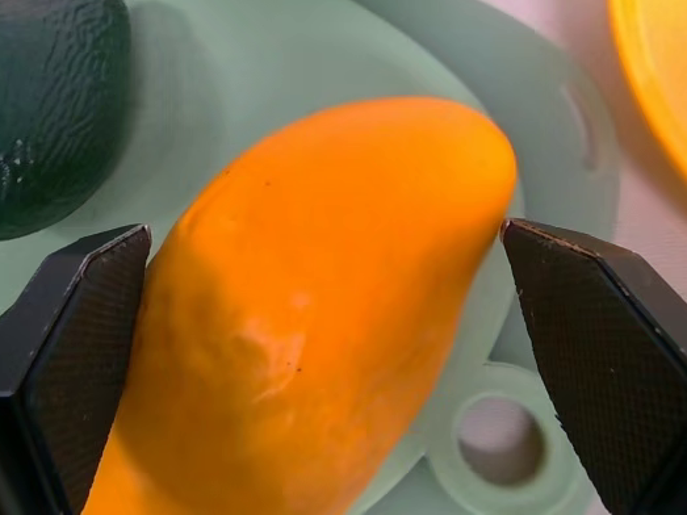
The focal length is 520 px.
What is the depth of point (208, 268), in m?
0.080
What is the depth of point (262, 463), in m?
0.074
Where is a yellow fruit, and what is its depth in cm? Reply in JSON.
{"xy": [309, 318], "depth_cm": 7.6}
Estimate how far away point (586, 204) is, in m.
0.119
